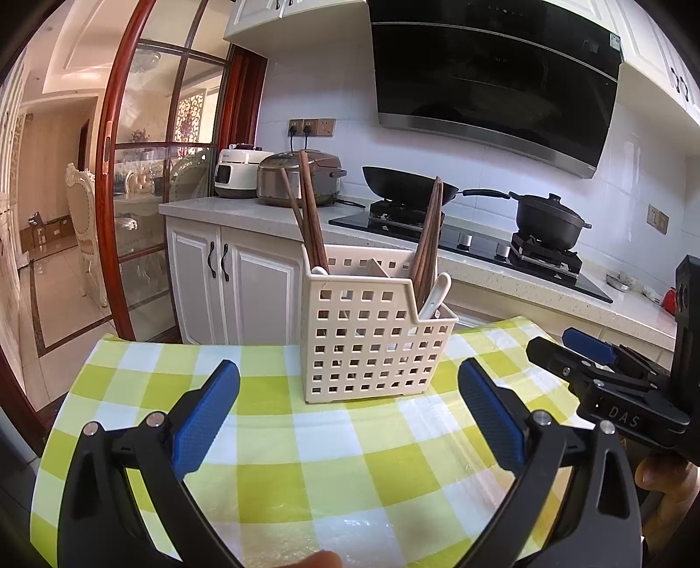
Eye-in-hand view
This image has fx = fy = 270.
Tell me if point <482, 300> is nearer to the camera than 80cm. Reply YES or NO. YES
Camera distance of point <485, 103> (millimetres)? Around 689mm.
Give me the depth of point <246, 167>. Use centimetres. Estimated at 100.5cm.
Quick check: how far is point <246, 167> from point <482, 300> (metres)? It's about 1.019m.
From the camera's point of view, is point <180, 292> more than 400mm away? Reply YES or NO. YES
